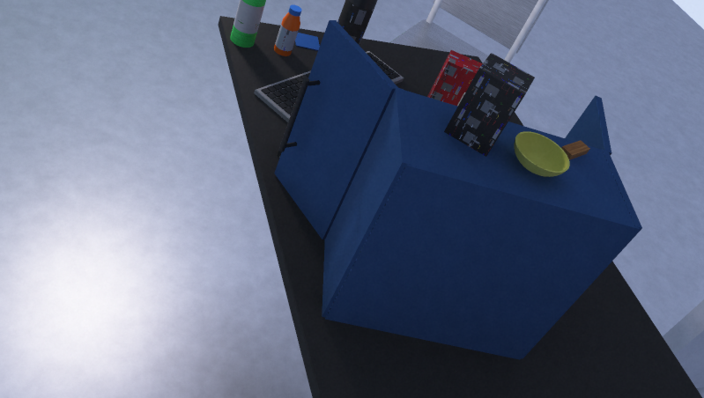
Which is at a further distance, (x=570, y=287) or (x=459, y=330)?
(x=459, y=330)

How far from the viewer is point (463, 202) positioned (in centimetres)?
96.8

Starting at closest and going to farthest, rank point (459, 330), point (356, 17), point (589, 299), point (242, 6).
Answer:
point (459, 330) < point (589, 299) < point (242, 6) < point (356, 17)

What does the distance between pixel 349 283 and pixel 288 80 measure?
674mm

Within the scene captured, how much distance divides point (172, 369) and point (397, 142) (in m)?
1.203

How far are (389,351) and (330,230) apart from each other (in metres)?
0.252

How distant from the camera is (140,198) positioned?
2274 millimetres

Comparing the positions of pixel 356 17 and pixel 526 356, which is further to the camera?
pixel 356 17

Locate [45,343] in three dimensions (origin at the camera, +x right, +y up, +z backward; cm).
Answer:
(-81.8, -38.7, -180.2)

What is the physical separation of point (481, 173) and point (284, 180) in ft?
1.631

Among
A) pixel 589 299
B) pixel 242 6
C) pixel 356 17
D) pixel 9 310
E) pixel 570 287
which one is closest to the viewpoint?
pixel 570 287

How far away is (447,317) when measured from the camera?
45.35 inches

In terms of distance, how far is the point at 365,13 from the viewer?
1.708 meters

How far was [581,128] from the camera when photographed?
4.239 ft

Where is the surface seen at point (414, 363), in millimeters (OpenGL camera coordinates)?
(107, -282, -1152)

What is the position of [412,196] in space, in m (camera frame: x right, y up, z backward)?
(0.087, 0.003, -0.960)

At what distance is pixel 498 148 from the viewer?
1031 millimetres

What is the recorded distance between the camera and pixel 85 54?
271.5 centimetres

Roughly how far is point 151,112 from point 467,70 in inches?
57.26

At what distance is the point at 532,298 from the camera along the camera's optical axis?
3.668 ft

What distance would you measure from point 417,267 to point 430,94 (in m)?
0.714

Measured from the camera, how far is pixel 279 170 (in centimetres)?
135.2
